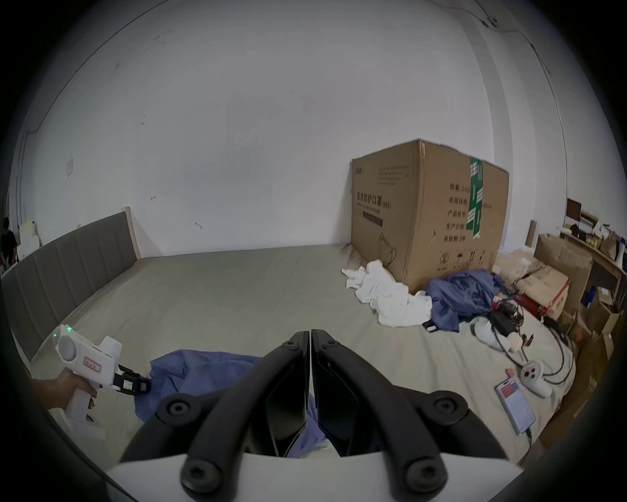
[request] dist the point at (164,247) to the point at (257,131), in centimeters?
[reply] Approximately 96.3 centimeters.
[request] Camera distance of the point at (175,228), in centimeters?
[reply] Approximately 97.5 centimeters.
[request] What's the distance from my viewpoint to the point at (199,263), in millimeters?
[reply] Approximately 856 millimeters.
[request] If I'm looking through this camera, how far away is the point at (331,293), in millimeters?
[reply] Approximately 610 millimeters.
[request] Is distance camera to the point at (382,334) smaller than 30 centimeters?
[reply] No.
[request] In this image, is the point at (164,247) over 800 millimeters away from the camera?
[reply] Yes.
